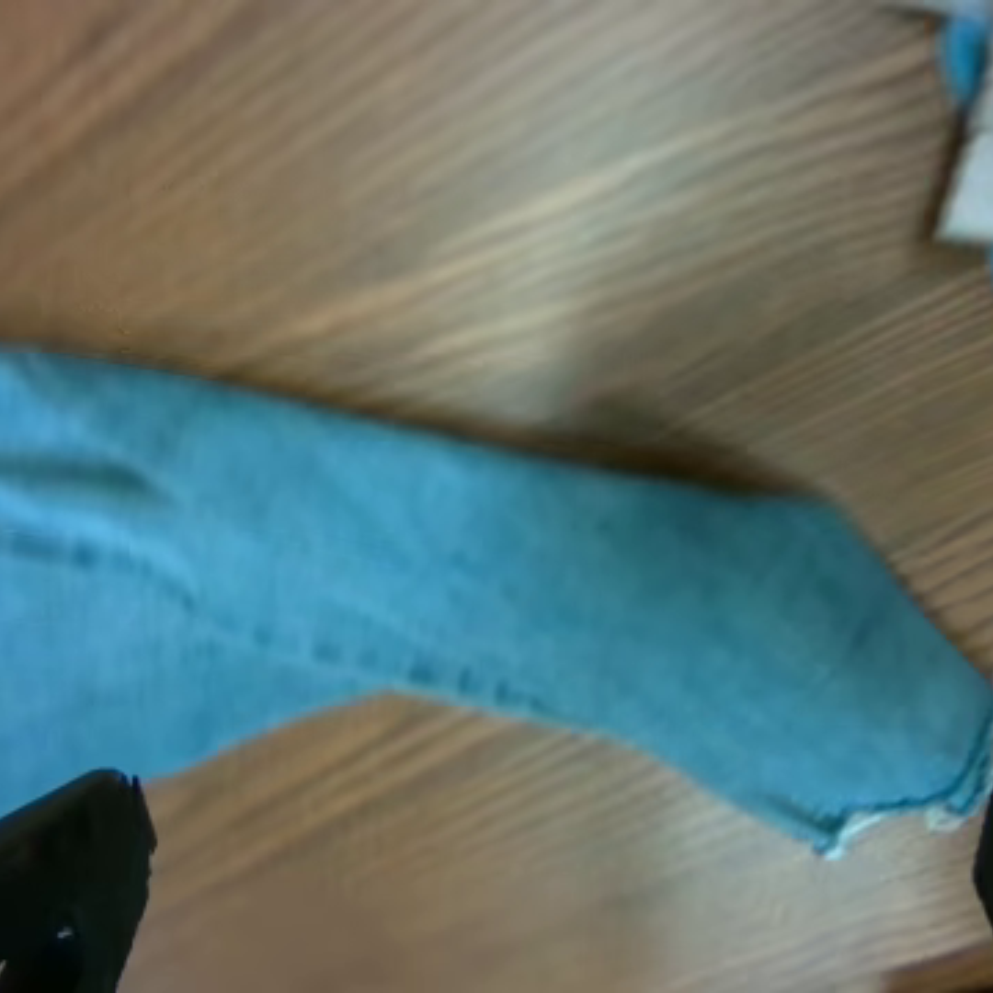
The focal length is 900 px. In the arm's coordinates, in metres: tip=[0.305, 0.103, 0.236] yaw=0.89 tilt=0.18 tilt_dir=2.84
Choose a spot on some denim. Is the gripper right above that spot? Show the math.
Denim: pixel (59, 566)
Going straight down, the gripper lands at: (612, 417)
Offset right in the image ~ -0.227 m
Offset up in the image ~ -0.066 m
Image right, in the arm's axes = (cos(yaw), sin(yaw)) = (cos(0.89), sin(0.89)) = (0.629, 0.777)
Image up, in the arm's axes = (-sin(yaw), cos(yaw)) = (-0.777, 0.629)
Move = offset right * image right + offset up * image up = -0.227 * (0.629, 0.777) + (-0.066) * (-0.777, 0.629) = (-0.092, -0.218) m
Target = tip + move = (0.305, 0.103) + (-0.092, -0.218) = (0.213, -0.115) m
Distance to move = sqrt((-0.092)**2 + (-0.218)**2) = 0.237 m
Lined up (within 0.02 m)? 0.237 >= 0.02, so no
